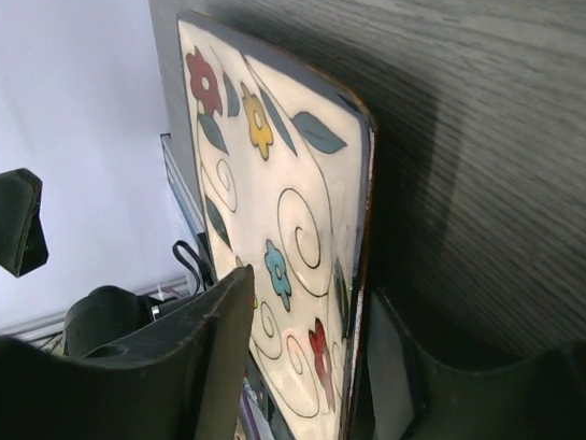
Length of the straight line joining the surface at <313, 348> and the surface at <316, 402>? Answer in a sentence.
It comes to 3.6 cm.
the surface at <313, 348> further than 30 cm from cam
Nope
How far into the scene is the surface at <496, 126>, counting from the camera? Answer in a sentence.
That's 8.7 cm.
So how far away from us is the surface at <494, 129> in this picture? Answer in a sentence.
The surface at <494, 129> sits about 8.8 cm away.
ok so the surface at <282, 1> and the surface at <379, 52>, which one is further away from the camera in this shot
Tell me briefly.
The surface at <282, 1>, by depth.
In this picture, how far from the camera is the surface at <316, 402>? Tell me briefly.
About 21.2 cm from the camera.
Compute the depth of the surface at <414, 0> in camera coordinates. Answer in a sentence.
It's about 10.0 cm away.
